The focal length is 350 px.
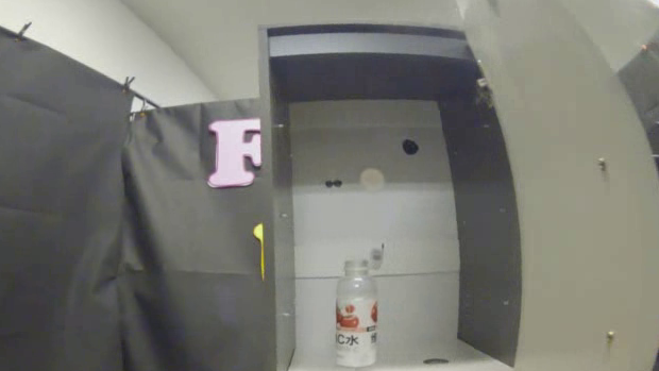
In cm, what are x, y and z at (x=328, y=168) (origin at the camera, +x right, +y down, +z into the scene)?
(0.0, -4.5, 79.0)

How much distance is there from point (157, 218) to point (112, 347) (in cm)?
55.5

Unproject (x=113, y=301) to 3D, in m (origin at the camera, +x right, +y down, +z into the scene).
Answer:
(-0.719, 0.429, 0.912)

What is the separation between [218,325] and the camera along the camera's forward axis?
966 millimetres

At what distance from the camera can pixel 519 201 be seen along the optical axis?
48.2cm

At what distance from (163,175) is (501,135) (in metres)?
1.163

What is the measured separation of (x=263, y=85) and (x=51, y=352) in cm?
100.7

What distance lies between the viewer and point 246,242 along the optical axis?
111.6cm

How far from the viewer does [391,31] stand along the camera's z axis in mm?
599

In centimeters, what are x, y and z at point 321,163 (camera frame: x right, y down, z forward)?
(-1.7, -5.9, 79.4)

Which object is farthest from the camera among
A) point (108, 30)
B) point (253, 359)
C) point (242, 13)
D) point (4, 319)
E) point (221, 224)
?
point (242, 13)

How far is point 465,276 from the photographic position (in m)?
0.699

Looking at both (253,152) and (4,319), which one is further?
(253,152)

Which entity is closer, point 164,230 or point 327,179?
point 327,179

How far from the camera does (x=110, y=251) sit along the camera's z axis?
3.237 feet

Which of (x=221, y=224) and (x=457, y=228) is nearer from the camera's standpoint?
(x=457, y=228)

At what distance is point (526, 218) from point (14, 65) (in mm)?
1429

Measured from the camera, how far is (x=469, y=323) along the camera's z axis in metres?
0.636

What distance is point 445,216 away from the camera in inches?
30.26

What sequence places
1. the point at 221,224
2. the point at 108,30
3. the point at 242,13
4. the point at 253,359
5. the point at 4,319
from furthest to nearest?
the point at 242,13, the point at 108,30, the point at 221,224, the point at 253,359, the point at 4,319

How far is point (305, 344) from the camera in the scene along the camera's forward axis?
0.671m

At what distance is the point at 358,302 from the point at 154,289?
2.753ft

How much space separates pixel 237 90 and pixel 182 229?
2838 mm
